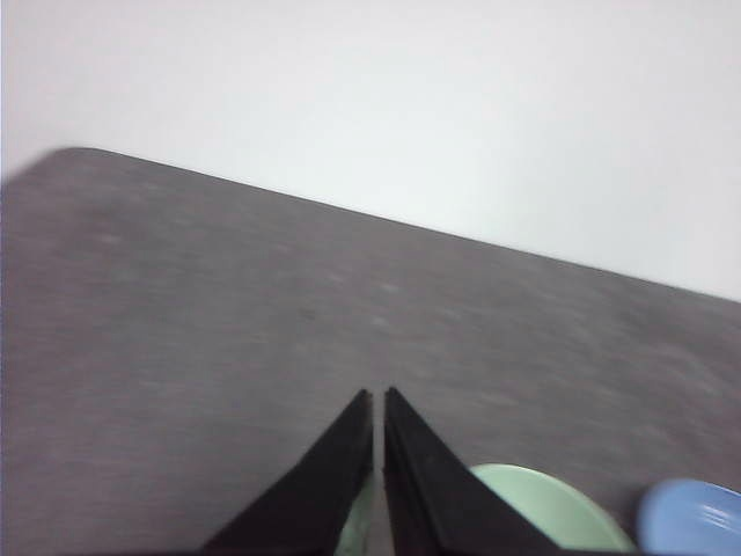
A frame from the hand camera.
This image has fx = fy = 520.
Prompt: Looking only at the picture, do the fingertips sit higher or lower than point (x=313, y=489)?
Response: higher

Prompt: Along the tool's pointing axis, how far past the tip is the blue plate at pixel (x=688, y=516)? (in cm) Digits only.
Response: 23.6

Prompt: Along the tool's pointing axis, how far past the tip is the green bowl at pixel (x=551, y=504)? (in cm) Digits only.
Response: 17.8

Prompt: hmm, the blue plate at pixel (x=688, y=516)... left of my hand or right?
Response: right

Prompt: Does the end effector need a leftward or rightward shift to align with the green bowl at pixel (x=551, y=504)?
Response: right

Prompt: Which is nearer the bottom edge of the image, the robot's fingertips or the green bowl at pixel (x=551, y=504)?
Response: the green bowl at pixel (x=551, y=504)

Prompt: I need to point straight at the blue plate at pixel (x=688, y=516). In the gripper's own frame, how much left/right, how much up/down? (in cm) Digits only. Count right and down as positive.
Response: (25.6, 26.8)

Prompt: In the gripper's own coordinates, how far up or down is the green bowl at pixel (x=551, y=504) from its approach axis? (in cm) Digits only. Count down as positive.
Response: 19.9

